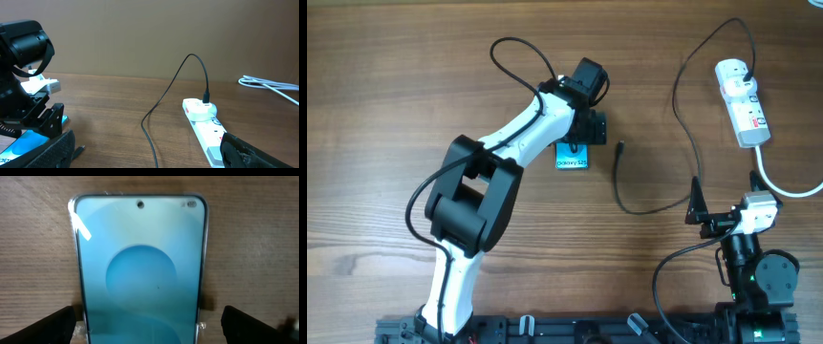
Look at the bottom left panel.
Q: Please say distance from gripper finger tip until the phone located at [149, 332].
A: ~1.3 centimeters
